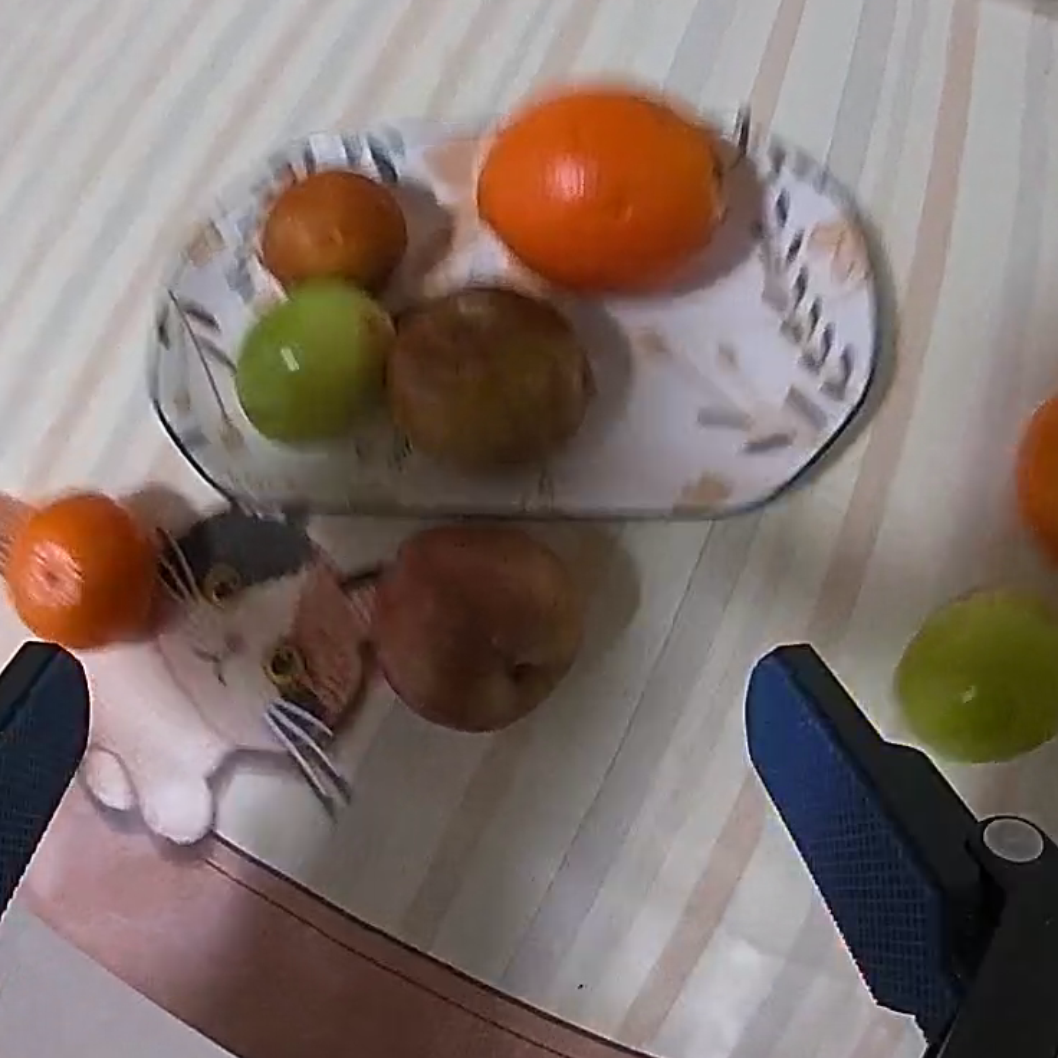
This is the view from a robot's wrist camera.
nearer the camera, the green apple at 988,676 or the orange at 85,568: green apple
distance from the orange at 85,568 to the brown-red apple at 477,626 (inches): 6.0
width of the brown-red apple at 477,626 (inches): 2.5
